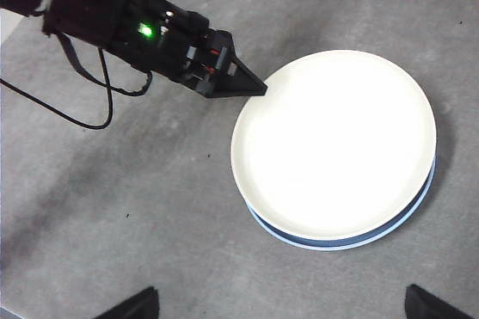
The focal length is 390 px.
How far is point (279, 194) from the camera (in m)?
0.401
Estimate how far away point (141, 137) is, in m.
0.523
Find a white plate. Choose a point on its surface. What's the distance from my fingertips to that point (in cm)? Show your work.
Where the fingertips would meet: pixel (285, 298), depth ≈ 12.3 cm
White plate: pixel (333, 150), depth ≈ 40.7 cm
Ahead = object depth − fingertip depth = 40.7 − 12.3 = 28.4 cm
Right of the fingertips ≈ 5.3 cm
Down from the fingertips ≈ -8.7 cm
Straight-line distance = √(ahead² + right² + down²) = √(28.4² + 5.3² + (-8.7)²) = 30.2 cm
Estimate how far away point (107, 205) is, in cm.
48.8
